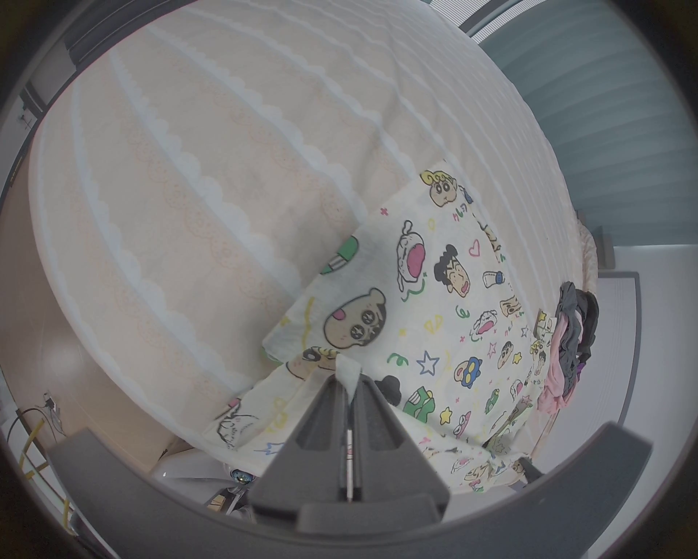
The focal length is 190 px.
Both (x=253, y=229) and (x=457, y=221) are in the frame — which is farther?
(x=457, y=221)

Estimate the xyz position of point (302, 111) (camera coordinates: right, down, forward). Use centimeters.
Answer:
(-3.9, -14.4, 12.6)

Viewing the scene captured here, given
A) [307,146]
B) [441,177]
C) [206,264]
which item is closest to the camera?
[206,264]

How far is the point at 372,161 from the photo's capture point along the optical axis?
0.149m

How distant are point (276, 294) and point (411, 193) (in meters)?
0.147

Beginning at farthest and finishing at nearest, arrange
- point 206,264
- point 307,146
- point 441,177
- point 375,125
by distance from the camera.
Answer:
point 441,177 > point 375,125 > point 307,146 > point 206,264

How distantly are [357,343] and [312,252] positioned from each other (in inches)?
2.89

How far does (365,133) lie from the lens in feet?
0.480

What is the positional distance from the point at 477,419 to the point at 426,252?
0.275 meters

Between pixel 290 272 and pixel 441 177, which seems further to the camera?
pixel 441 177

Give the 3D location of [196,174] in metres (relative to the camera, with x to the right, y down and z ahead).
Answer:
(-0.107, -0.074, 0.100)

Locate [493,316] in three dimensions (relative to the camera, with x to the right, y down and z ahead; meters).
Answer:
(0.194, 0.049, 0.211)

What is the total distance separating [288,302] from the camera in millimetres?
124

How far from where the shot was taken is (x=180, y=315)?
9.7 centimetres

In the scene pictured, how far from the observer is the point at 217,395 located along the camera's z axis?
103 millimetres

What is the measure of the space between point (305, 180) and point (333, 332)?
0.366 feet

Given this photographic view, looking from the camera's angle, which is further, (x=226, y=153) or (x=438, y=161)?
(x=438, y=161)

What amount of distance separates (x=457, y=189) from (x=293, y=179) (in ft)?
0.587

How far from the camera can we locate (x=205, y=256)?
0.105m

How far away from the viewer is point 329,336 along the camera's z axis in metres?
0.126

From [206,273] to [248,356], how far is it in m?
0.061

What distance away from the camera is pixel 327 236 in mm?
134

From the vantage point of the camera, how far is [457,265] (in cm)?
18.1
